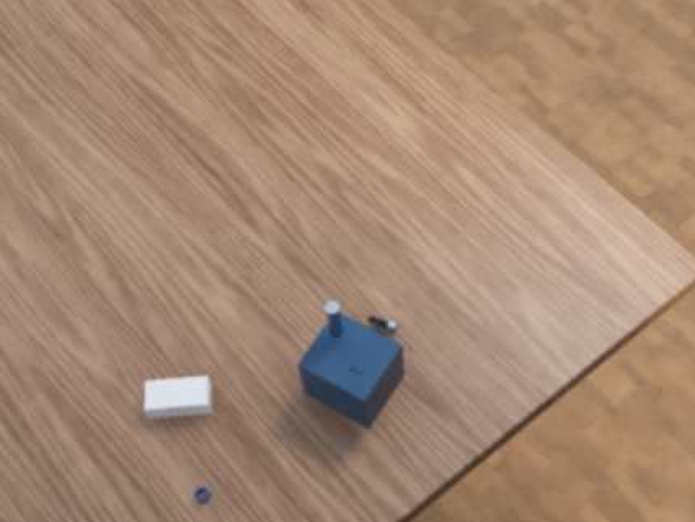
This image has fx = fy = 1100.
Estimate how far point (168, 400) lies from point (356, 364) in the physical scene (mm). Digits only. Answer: 220
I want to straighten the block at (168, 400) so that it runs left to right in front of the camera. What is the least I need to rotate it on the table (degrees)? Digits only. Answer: 3
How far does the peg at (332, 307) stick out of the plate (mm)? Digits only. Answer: 55
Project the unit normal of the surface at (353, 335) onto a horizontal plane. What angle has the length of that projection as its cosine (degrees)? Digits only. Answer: 90
